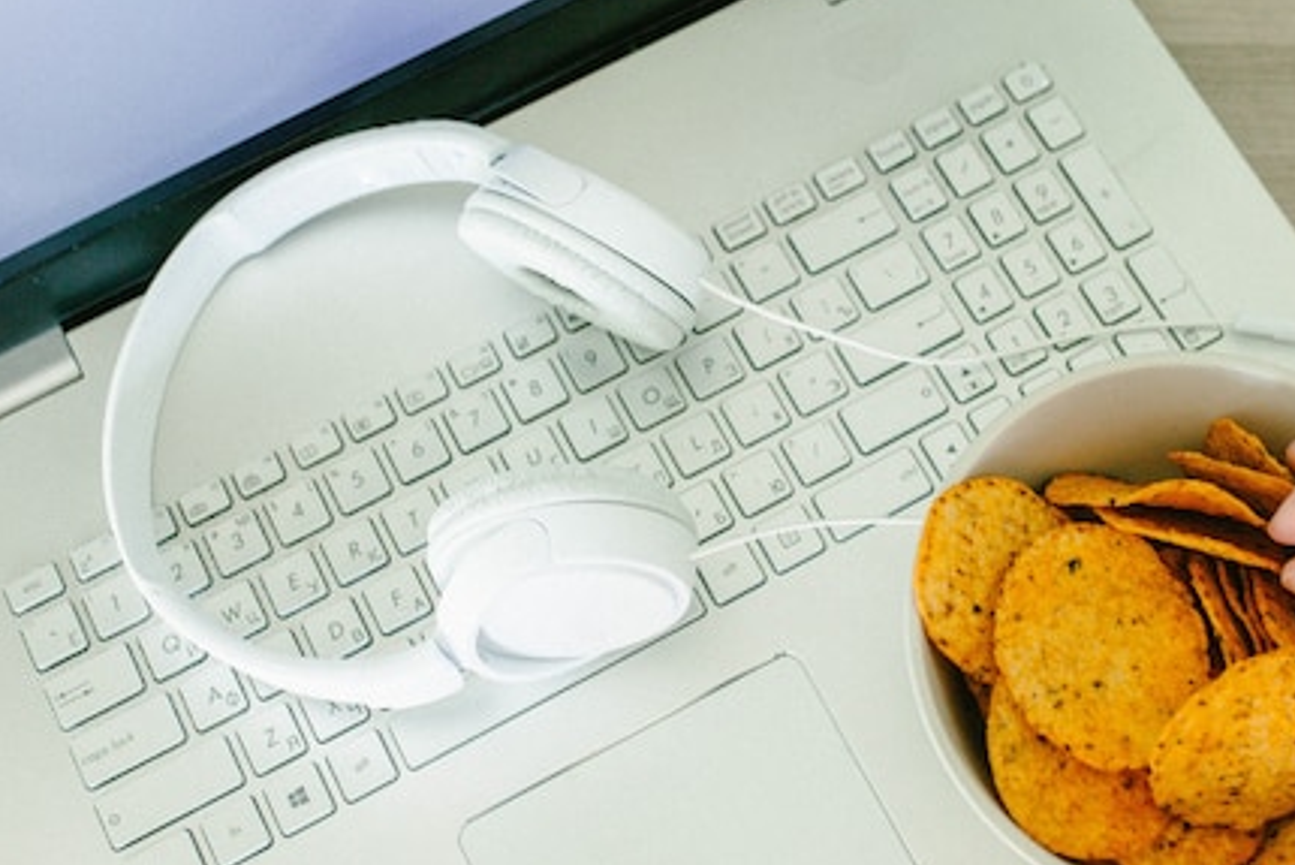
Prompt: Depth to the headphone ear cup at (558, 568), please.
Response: 25.5 in.

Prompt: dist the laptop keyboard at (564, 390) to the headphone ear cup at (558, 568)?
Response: 3.8 in.

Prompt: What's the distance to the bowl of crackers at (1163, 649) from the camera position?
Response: 24.9 in.

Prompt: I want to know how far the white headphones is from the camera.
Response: 25.6 in.

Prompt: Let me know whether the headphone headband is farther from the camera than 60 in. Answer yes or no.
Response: No.

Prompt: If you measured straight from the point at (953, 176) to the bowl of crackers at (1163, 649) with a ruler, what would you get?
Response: 7.1 in.

